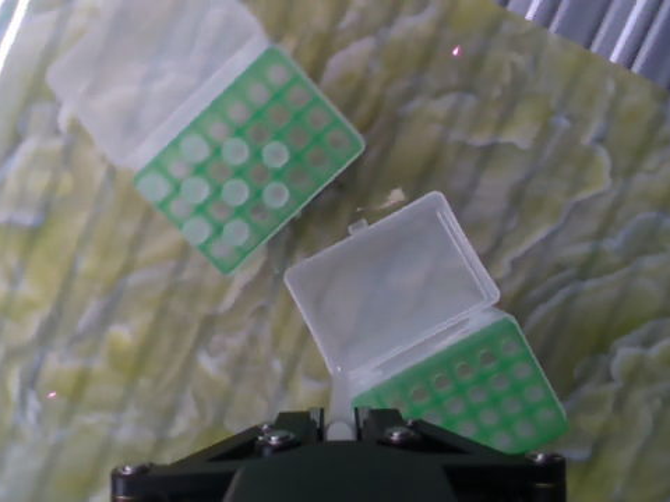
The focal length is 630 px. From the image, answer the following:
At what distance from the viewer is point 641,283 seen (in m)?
0.54

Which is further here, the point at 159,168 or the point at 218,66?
the point at 218,66

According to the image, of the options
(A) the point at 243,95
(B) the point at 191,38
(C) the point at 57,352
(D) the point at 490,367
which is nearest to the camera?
(A) the point at 243,95

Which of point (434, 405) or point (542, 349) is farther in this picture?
point (542, 349)

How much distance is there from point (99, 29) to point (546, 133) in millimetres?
371

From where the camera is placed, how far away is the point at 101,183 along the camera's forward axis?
52.1 centimetres

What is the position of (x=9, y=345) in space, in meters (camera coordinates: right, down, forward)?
(-0.273, 0.079, 0.538)

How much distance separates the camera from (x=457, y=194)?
0.53m

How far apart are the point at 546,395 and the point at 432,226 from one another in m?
0.17

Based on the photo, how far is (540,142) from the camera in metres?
0.52

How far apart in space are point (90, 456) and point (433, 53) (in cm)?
44.8

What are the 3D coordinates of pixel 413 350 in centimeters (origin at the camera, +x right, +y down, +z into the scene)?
(5.3, 6.7, 42.5)

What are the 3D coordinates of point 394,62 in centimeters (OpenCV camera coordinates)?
(4.8, -15.4, 51.2)

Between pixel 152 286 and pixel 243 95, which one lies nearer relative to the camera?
pixel 243 95

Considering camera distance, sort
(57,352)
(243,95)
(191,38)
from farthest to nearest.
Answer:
(57,352), (191,38), (243,95)

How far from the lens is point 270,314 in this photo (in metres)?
0.54

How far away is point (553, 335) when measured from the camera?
1.786 feet

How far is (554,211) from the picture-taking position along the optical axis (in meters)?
0.53

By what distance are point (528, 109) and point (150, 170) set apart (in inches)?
12.24

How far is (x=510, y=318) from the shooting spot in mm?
412

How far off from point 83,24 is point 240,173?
0.746ft

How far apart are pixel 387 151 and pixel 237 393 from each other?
0.24 m

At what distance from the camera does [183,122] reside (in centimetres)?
39.7
